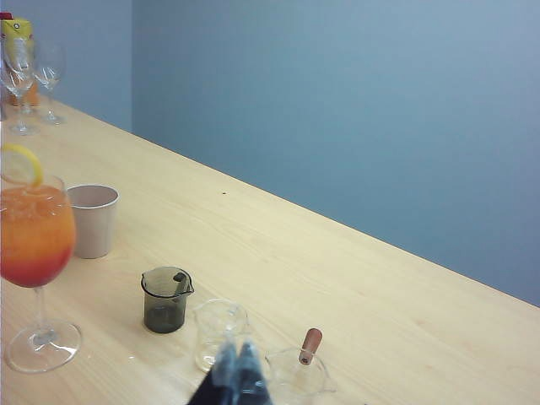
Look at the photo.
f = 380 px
[request] Give the horizontal offset in the image from the fingertips to the goblet at pixel column 34, row 237. [inches] Leave out the unit. Positive means right.
[reply] -8.1
[request] How far is the goblet at pixel column 34, row 237 in front of your fingers, counting only the gripper's forward direction (inches)? Leave out the unit.
[reply] 8.0
[request] With respect to the gripper, is the lemon slice at pixel column 18, row 164 located on the left or on the right?
[reply] left
[request] Suppose you drive the end effector forward by 5.7 inches. Would you still come up short of the lemon slice at pixel column 18, row 164? Write 1 for yes and 0 for no.
[reply] 1
